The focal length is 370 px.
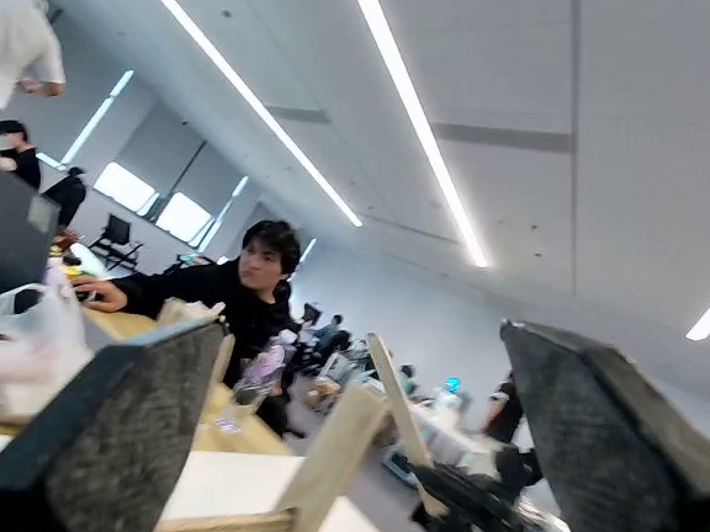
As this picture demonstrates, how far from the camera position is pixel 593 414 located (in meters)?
0.059

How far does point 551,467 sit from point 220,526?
199 mm

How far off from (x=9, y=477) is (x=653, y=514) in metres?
0.080

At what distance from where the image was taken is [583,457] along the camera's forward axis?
6.0 centimetres

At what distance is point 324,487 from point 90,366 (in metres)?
0.231

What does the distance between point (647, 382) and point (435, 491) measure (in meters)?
0.332

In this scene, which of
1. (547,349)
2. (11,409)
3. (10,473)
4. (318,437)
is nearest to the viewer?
(10,473)

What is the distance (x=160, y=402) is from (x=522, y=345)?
2.81 inches

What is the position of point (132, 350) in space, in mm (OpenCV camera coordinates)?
(-37, 14, 61)

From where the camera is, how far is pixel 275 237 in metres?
1.107

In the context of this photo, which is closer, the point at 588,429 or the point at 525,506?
the point at 588,429

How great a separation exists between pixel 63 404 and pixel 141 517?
0.024m

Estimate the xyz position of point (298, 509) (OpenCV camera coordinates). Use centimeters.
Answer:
(-3.8, 16.5, 24.2)

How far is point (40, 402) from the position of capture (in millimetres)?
425

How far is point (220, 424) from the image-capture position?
0.711 meters

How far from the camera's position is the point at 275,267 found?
1130 millimetres

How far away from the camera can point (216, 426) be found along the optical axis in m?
0.702

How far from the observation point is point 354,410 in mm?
269

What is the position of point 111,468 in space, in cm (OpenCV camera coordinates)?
(-3.4, 2.8, 5.0)

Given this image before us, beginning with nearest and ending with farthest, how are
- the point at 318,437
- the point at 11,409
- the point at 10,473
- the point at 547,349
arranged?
the point at 10,473 < the point at 547,349 < the point at 318,437 < the point at 11,409

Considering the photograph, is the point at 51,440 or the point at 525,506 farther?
the point at 525,506

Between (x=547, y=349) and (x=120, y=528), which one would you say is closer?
(x=120, y=528)

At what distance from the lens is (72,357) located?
1.528ft
